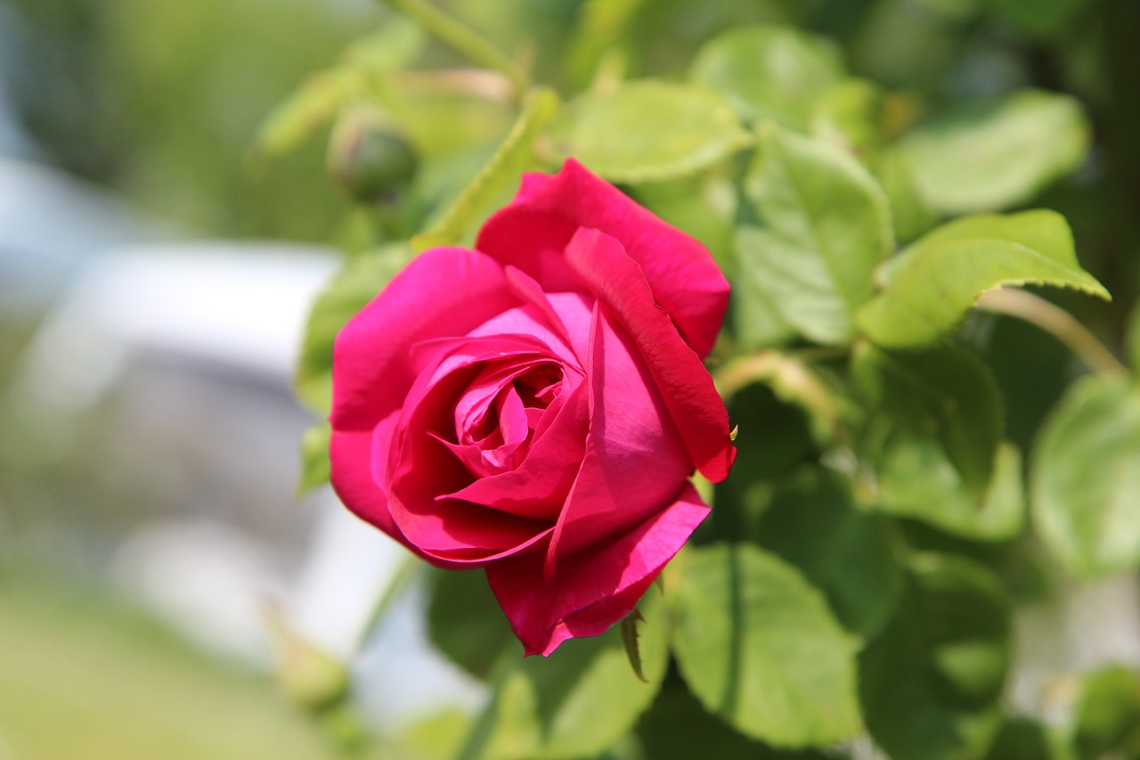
Question: How long is the outer rose petal at pixel (658, 348) in reality?
Answer: 0.044 m

